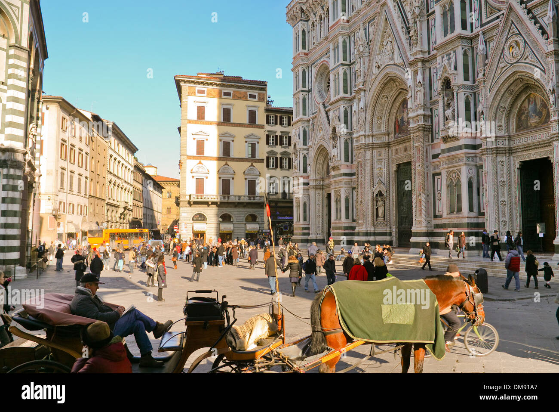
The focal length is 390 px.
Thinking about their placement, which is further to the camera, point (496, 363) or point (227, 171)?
point (227, 171)

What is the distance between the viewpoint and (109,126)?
194ft

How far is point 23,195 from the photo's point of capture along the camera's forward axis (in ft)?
60.7

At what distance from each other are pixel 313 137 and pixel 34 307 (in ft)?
107

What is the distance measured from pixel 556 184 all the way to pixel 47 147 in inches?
1674

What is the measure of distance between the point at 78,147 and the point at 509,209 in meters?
45.4

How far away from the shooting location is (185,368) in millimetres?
6621

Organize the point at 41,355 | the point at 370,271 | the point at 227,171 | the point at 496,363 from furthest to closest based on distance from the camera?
the point at 227,171 > the point at 370,271 > the point at 496,363 > the point at 41,355

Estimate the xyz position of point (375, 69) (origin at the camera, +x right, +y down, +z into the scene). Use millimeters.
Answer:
(7026, -9996, 28297)

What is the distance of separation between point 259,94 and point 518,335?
48.5 metres

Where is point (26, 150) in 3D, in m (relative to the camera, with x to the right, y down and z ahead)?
(-11.78, -2.58, 18.02)

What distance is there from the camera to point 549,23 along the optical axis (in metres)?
16.8

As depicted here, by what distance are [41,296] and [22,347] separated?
81 cm

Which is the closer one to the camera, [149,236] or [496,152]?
[496,152]

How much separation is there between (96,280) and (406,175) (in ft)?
80.8

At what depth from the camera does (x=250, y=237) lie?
51469 millimetres

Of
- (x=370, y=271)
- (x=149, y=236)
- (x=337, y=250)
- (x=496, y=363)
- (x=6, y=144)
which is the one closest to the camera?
(x=496, y=363)

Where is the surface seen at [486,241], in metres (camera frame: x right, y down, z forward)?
(10.32, 1.76, 19.30)

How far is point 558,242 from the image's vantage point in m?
16.3

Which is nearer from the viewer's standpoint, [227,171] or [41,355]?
[41,355]

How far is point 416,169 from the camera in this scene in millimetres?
24062

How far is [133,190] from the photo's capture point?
255 feet

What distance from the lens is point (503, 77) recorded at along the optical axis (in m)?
19.1
